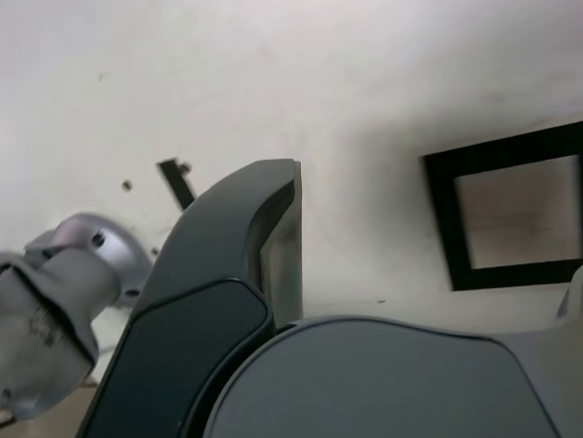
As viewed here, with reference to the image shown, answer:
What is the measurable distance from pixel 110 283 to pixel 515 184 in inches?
12.82

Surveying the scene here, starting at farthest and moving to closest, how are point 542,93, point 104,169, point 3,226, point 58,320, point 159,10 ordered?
point 3,226, point 104,169, point 58,320, point 159,10, point 542,93

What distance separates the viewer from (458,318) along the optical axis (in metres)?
0.29

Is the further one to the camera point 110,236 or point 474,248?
point 110,236

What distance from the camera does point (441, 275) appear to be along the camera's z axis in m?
0.28

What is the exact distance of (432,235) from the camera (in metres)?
0.26

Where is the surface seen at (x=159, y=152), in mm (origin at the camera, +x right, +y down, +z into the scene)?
(-99, -51, 292)

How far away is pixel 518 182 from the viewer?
22.6 centimetres

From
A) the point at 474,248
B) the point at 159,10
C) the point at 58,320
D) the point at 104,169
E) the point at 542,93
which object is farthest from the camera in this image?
the point at 104,169

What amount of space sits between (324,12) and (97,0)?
14.9 cm

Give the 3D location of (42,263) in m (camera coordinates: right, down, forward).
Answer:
(-0.210, 0.038, 0.323)

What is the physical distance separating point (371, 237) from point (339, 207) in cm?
3.2

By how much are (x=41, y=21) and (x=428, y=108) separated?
10.47 inches

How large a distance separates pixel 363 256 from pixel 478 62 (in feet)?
0.48

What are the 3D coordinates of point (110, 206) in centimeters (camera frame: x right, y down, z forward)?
(-15.9, -1.1, 33.9)

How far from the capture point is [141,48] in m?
0.25

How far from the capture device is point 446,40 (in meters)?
0.20

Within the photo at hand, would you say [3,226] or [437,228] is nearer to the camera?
[437,228]

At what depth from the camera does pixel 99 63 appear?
0.27 metres

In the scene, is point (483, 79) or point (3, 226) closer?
point (483, 79)

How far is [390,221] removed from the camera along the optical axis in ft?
0.87

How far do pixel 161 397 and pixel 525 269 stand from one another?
25.9cm

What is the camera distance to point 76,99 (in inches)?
11.42
